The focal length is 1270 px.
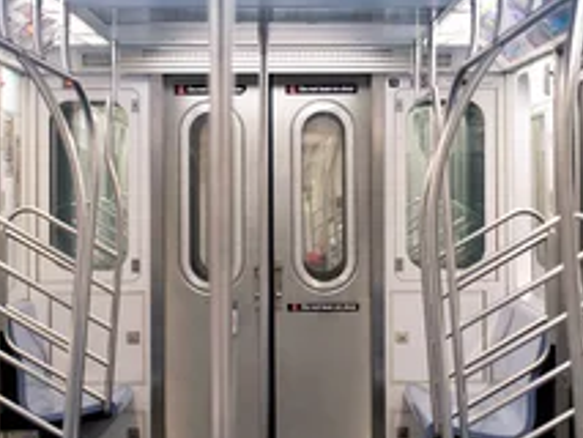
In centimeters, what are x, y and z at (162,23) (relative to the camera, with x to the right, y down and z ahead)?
(-75, -114, 737)

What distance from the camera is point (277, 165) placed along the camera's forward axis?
310 inches

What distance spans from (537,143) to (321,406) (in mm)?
2157

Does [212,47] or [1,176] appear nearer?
[212,47]

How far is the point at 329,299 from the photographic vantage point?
7.89 metres

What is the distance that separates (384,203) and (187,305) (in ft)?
4.54

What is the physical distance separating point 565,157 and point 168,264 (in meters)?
5.46

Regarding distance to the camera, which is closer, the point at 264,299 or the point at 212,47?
the point at 212,47

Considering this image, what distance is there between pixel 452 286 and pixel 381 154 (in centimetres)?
348

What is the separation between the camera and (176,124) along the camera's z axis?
7.87 metres

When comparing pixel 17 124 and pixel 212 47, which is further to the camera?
pixel 17 124

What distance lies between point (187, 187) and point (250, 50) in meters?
0.93

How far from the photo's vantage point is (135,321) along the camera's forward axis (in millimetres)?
7774

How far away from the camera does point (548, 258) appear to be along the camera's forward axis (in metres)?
6.57

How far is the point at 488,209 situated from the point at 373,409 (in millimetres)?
1430

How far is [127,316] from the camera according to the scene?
779 centimetres

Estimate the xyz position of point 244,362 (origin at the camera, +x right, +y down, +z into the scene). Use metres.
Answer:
(-0.28, 0.87, 7.79)

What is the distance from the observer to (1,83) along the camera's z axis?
690 cm

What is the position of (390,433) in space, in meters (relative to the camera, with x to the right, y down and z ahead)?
(0.61, 1.31, 7.78)

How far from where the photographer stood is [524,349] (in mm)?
6888

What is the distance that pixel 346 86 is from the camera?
25.8ft
